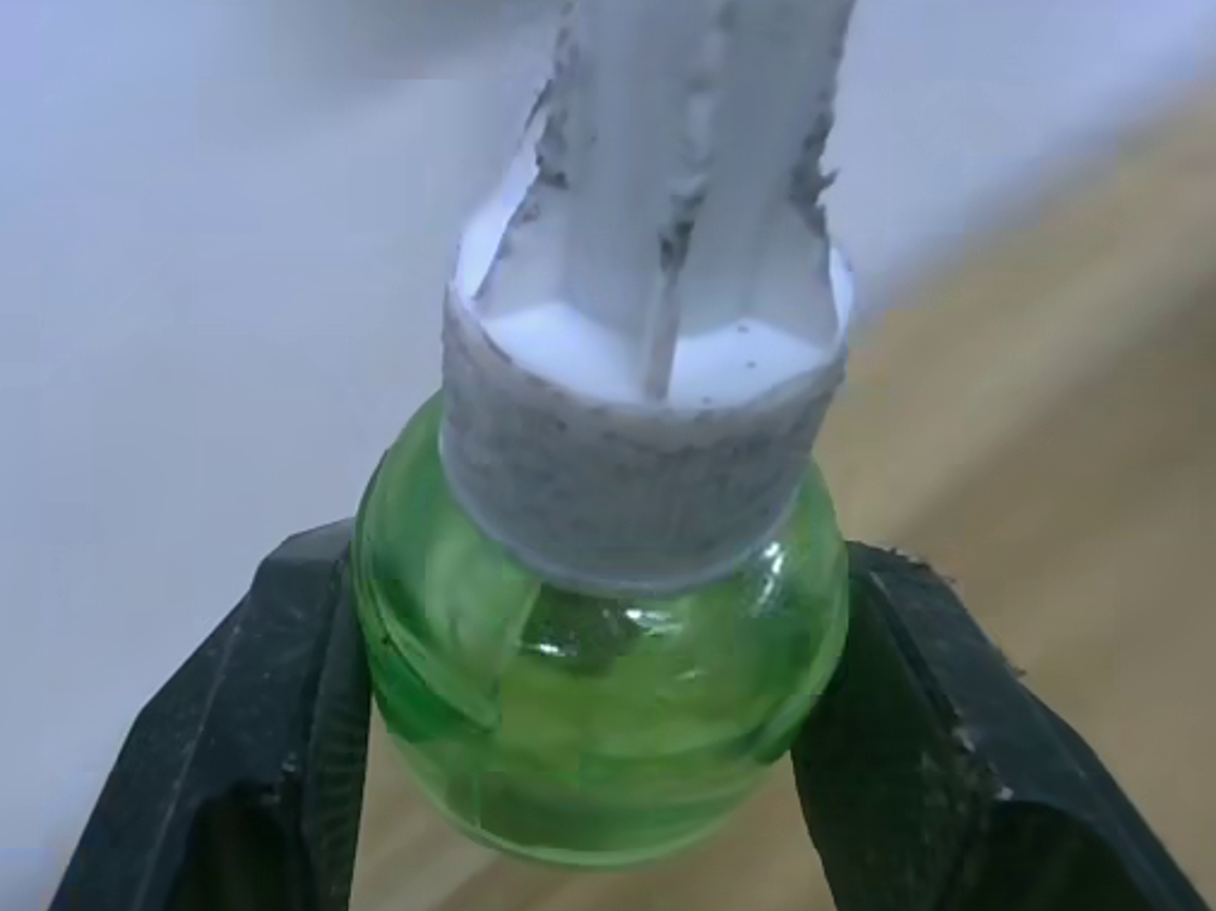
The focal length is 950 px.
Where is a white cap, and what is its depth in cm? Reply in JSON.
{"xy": [650, 308], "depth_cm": 5.7}
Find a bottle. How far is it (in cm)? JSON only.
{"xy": [601, 580], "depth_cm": 6.5}
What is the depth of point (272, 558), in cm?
8.1
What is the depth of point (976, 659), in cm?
7.0
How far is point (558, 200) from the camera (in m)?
0.057
